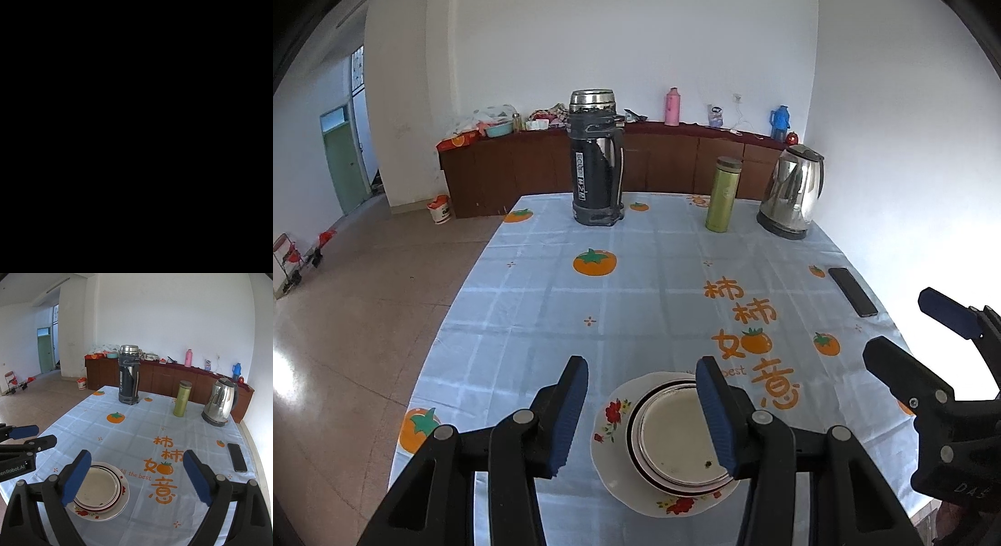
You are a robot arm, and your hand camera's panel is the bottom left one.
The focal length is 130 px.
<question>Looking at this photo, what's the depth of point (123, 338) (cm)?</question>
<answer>~259.4 centimetres</answer>
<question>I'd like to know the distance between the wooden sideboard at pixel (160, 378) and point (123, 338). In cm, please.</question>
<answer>~129.2 centimetres</answer>
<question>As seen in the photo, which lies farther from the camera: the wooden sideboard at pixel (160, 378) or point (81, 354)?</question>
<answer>point (81, 354)</answer>
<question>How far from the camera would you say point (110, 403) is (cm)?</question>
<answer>~75.2 centimetres</answer>
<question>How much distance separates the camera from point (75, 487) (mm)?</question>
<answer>~78 millimetres</answer>
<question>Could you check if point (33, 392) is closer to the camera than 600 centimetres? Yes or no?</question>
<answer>yes</answer>
